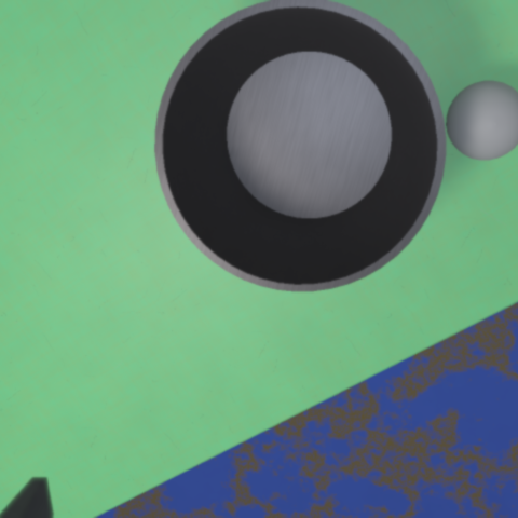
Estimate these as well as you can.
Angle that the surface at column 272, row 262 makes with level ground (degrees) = 81
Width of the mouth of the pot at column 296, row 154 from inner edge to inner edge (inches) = 6.4
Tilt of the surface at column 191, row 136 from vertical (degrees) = 15
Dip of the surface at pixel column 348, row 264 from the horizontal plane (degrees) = 85
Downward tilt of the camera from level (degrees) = 71
